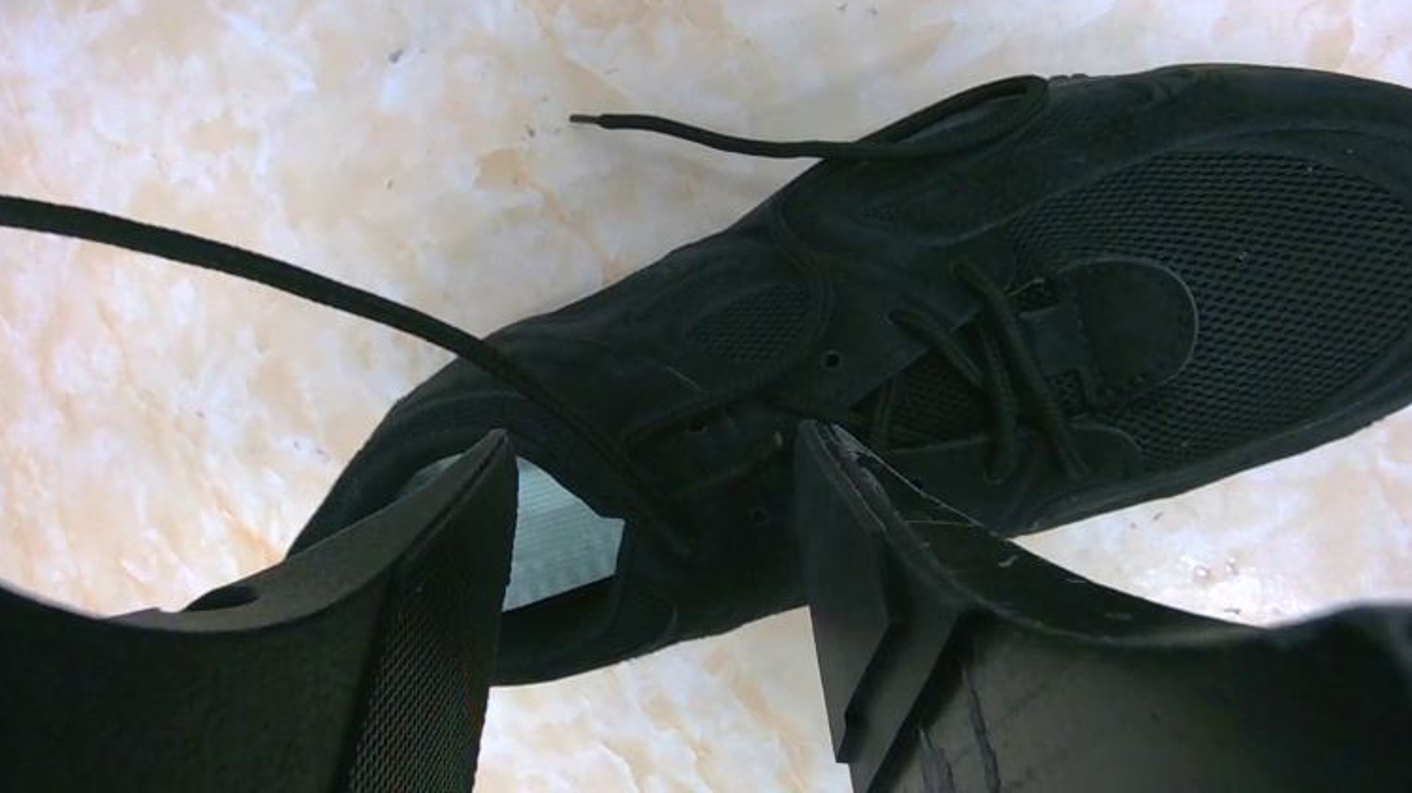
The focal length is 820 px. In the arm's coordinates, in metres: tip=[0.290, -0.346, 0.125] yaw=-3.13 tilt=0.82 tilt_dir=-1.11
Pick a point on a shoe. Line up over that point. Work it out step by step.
Shoe: pixel (1093, 284)
Spot straight below the gripper: (684, 437)
Offset right in the image ≈ 0.069 m
Offset up in the image ≈ 0.030 m
Image right, in the arm's axes = (cos(yaw), sin(yaw)) = (cos(-3.13), sin(-3.13)) = (-1.000, -0.012)
Image up, in the arm's axes = (-sin(yaw), cos(yaw)) = (0.012, -1.000)
Move = offset right * image right + offset up * image up = 0.069 * (-1.000, -0.012) + 0.030 * (0.012, -1.000) = (-0.069, -0.031) m
New position = tip + move = (0.290, -0.346) + (-0.069, -0.031) = (0.221, -0.377) m
Distance to move = sqrt((-0.069)^2 + (-0.031)^2) = 0.076 m
Lined up already (within 0.02 m)? 0.076 >= 0.02, so no
